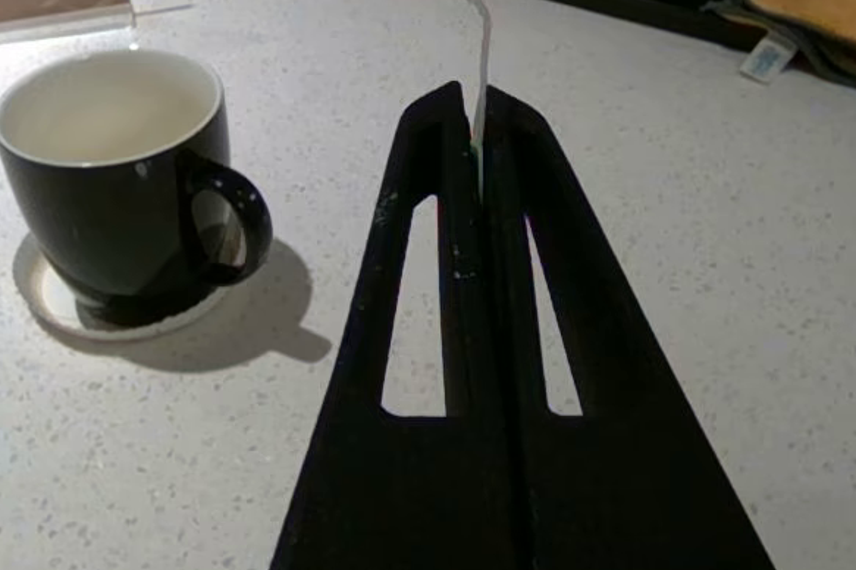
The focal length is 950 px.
* **the cup at (x=135, y=199)/the white saucer farther from lens:** white saucer
* **grip width for the cup at (x=135, y=199) (cm):** 8
* **distance the cup at (x=135, y=199) to the white saucer at (x=57, y=309) (cm):** 9
